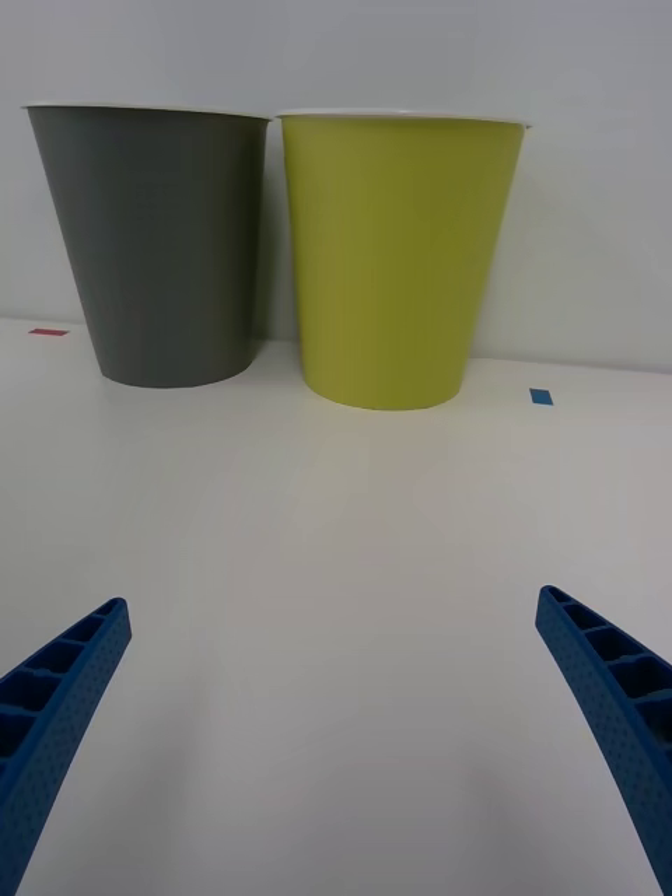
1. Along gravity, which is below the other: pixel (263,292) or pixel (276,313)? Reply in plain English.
It's pixel (276,313).
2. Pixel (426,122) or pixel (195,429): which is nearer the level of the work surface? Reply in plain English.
Pixel (195,429) is lower.
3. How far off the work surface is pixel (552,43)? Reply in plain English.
It's 11.7 inches up.
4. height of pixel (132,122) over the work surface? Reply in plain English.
It's 8.6 inches up.
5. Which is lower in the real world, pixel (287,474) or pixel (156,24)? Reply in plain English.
Pixel (287,474) is lower.
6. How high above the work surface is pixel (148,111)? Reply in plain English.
Its height is 8.9 inches.
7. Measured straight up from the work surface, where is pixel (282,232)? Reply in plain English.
Its height is 4.9 inches.
